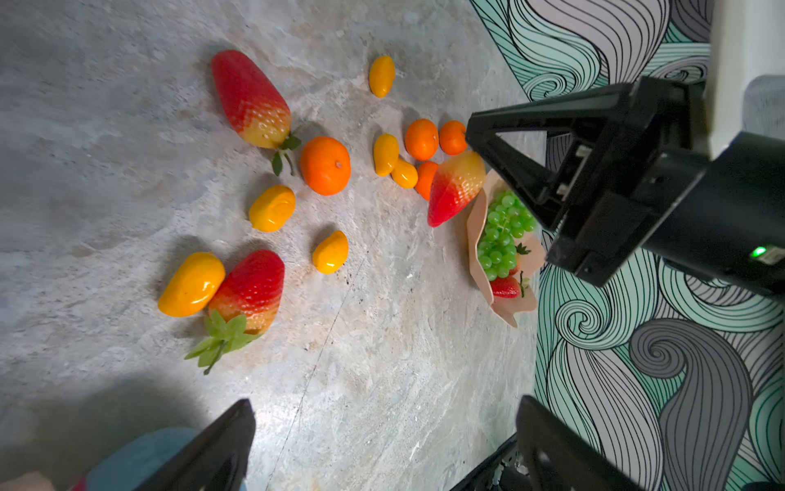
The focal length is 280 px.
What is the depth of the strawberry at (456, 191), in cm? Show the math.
True span ≈ 3.2 cm
Endpoints: (436, 172), (468, 203)
Apparent span = √((468 − 436)² + (203 − 172)²) = 45 px
Depth = focal length × true span / apparent span = 280 × 3.2 / 45 = 19.9 cm
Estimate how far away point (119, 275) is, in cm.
15.3
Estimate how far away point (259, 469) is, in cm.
20.8
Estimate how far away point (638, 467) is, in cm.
60.1
